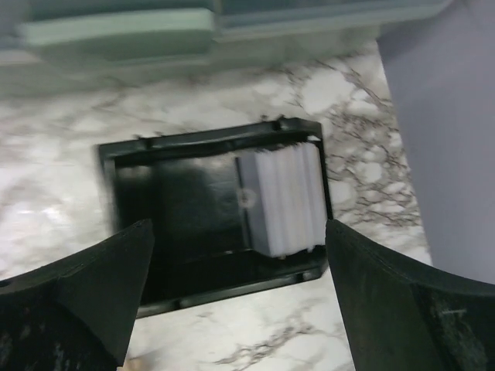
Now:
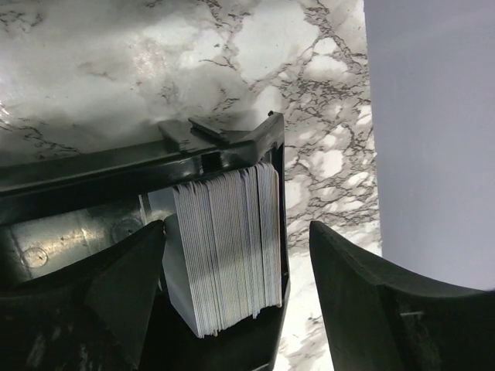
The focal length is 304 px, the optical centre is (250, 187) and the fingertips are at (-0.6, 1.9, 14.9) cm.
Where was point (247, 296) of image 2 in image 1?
[303, 235]
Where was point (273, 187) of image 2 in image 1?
[316, 159]
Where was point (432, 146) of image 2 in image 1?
[454, 160]
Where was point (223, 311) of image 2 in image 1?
[287, 242]
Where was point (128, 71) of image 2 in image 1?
[243, 106]
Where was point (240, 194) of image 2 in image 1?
[295, 160]
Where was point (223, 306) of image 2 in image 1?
[288, 238]
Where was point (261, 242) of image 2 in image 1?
[312, 199]
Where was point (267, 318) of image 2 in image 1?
[319, 253]
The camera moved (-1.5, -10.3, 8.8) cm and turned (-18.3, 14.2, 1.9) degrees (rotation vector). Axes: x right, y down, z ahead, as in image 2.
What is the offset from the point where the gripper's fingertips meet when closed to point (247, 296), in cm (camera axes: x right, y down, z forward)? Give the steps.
Match in image 1: (303, 235)
Lens distortion: small
Corrected for the turn = (303, 235) rotated by (18.3, -14.2, -1.9) degrees = (226, 136)
Shift in y = 136 - 296 = -160 px
Pixels from centre = 136 - 187 = -51 px
Depth = (focal length * move down - pixels from centre * move ahead) / shift = (304 * (-10.3) - (-51) * 8.8) / (-160) = (-3131.2 - (-448.8)) / (-160) = -2682.4 / (-160) = 16.8 cm
Right of the camera = (x - centre x) * depth / focal length = (247 - 250) * 16.8 / 304 = -0.2 cm
Down from the camera = (y - centre y) * depth / focal length = (296 - 187) * 16.8 / 304 = 6.0 cm
Offset = (right, down, depth) - fingertips = (-0.2, 6.0, 16.8) - (-0.6, 1.9, 14.9) = (0.4, 4.1, 1.9) cm
Between the fingers? no
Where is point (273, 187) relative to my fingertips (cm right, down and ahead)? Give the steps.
Match in image 1: (316, 159)
Lens distortion: small
Corrected for the turn = (316, 159) rotated by (18.3, -14.2, -1.9) degrees = (239, 55)
Shift in y = 55 - 187 = -132 px
Pixels from centre = 55 - 187 = -132 px
Depth = (focal length * move down - pixels from centre * move ahead) / shift = (304 * (-10.3) - (-132) * 8.8) / (-132) = (-3131.2 - (-1161.6)) / (-132) = -1969.6 / (-132) = 14.9 cm
Right of the camera = (x - centre x) * depth / focal length = (273 - 250) * 14.9 / 304 = 1.1 cm
Down from the camera = (y - centre y) * depth / focal length = (187 - 187) * 14.9 / 304 = 0.0 cm
Offset = (right, down, depth) - fingertips = (1.1, 0.0, 14.9) - (-0.6, 1.9, 14.9) = (1.7, -1.9, 0.0) cm
Between the fingers? maybe
